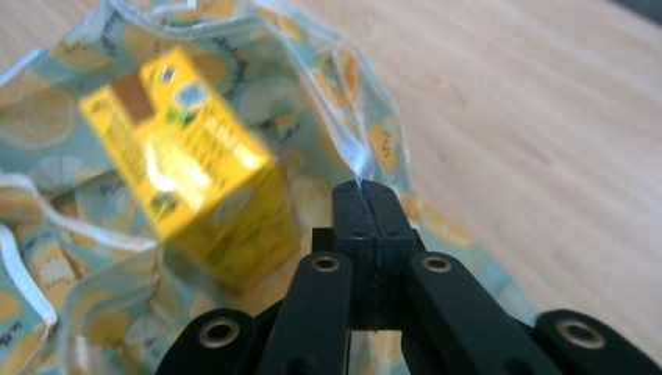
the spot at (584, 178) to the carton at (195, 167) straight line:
24.0 cm
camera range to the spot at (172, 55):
11.9 cm
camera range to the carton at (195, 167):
10.2 cm
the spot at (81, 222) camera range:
18.9 cm
